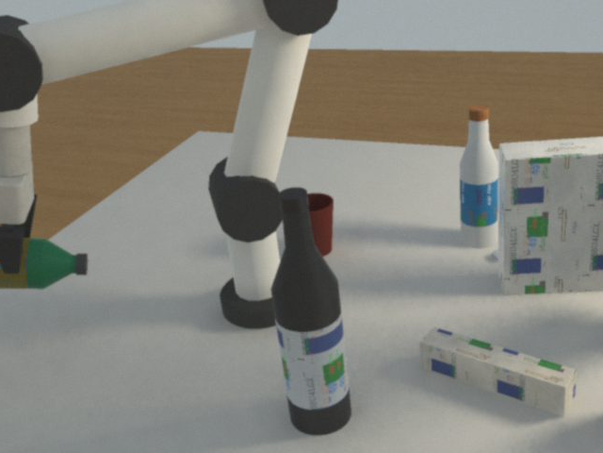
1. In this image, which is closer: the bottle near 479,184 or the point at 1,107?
point at 1,107
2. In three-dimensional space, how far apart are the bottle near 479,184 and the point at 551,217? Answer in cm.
16.5
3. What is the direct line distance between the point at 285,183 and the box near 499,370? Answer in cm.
74.6
